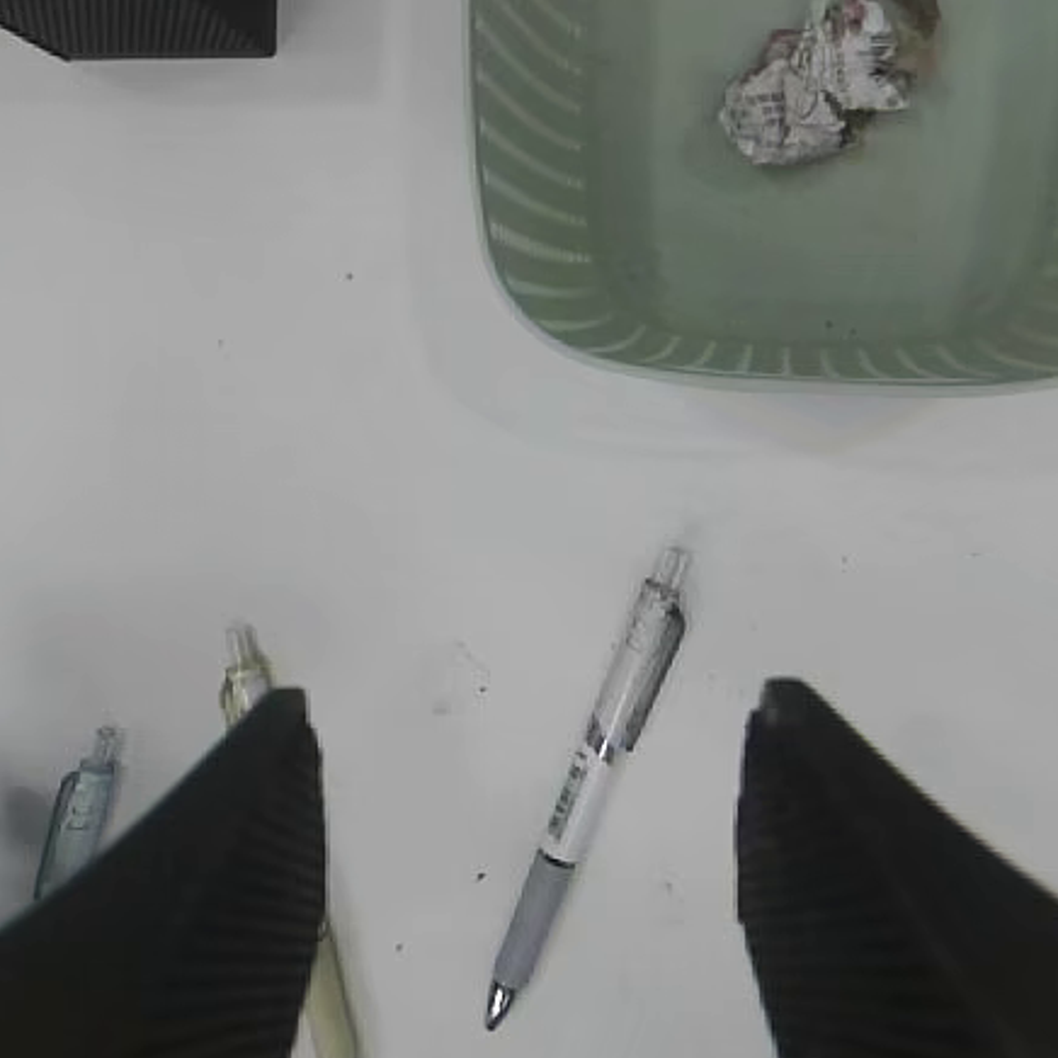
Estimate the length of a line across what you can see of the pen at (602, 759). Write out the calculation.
True size: about 15.2 cm
Edges: (494, 1030), (685, 552)
Apparent size = sqrt((685 - 494)^2 + (1030 - 552)^2) = 515 px
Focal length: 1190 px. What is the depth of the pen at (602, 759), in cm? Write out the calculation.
Distance from the camera = focal length * true size / apparent size = 1190 * 15.2 / 515 = 35.1 cm
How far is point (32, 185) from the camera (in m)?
0.375
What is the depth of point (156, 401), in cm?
36.9
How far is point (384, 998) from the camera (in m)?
0.363
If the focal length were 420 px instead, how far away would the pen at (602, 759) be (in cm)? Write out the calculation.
Distance from the camera = focal length * true size / apparent size = 420 * 15.2 / 515 = 12.4 cm
